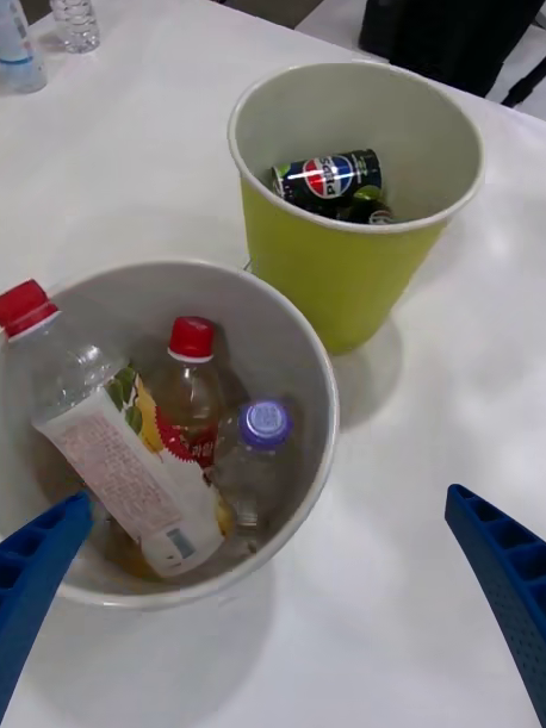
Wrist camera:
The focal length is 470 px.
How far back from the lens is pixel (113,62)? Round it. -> About 79 centimeters
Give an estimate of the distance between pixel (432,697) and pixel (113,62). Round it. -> About 97 centimeters
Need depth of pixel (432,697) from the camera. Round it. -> About 39 centimeters
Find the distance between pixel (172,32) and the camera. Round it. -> About 83 centimeters
